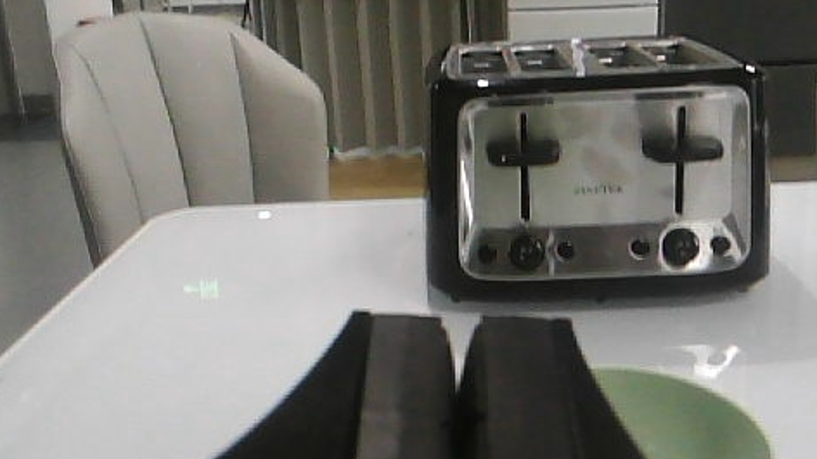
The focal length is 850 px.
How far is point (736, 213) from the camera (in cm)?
63.5
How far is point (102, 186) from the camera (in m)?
1.502
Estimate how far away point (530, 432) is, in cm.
8.9
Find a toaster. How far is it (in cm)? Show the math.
Position in the image: (596, 168)
Endpoints: (428, 171), (765, 164)
Apparent span = √((765 - 428)² + (171 - 164)²) = 337 px
True span ≈ 24.9 cm
Depth = focal length × true span / apparent span = 850 × 24.9 / 337 = 62.8 cm
